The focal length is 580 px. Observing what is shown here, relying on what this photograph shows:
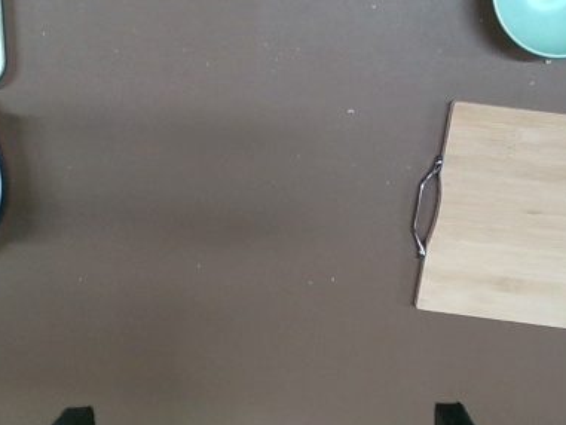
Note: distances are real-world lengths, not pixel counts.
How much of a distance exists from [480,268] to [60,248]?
0.49 meters

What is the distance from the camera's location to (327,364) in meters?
0.70

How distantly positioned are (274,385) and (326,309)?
0.401ft

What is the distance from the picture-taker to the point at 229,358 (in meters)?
0.71

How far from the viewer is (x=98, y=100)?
2.085ft

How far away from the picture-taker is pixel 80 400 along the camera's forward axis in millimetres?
747

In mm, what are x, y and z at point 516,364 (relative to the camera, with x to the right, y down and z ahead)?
(278, 182, 675)

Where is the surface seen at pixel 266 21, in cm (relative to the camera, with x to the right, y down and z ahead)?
(-1.7, -19.8, 59.4)

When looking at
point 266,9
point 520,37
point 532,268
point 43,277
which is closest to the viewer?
point 520,37

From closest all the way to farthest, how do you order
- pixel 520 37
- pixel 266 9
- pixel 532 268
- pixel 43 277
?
pixel 520 37 → pixel 266 9 → pixel 532 268 → pixel 43 277

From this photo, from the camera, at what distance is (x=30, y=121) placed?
2.134ft

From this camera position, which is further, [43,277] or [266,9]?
[43,277]

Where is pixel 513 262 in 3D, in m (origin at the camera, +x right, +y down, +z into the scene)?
(0.257, 0.055, 0.630)

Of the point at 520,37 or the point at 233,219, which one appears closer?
the point at 520,37

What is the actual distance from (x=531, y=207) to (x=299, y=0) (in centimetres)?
33.0

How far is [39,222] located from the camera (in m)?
0.68

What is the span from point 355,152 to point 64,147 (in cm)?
32.7

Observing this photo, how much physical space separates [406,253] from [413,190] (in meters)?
0.07

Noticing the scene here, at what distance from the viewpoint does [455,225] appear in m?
0.63

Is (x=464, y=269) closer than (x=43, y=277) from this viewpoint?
Yes

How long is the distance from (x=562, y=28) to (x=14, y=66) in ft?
1.89

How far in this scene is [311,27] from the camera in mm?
592

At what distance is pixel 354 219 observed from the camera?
2.115 feet
